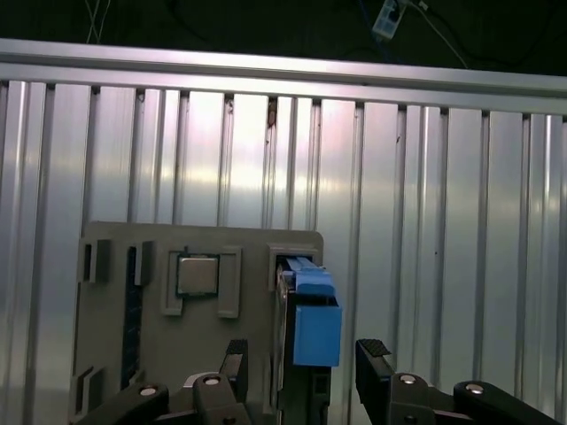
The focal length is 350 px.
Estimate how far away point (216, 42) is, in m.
1.153
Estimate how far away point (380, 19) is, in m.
1.182
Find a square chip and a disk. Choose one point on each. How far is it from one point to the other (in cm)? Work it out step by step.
Square chip: at (197, 274), depth: about 29.5 cm
Disk: at (310, 327), depth: about 15.5 cm
Difference across the image: about 8.4 cm
Depth difference = 29.5 - 15.5 = 14.0 cm
Total distance = sqrt(difference across the image^2 + depth difference^2) = sqrt(8.4^2 + 14.0^2) = 16.3 cm
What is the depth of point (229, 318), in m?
0.303
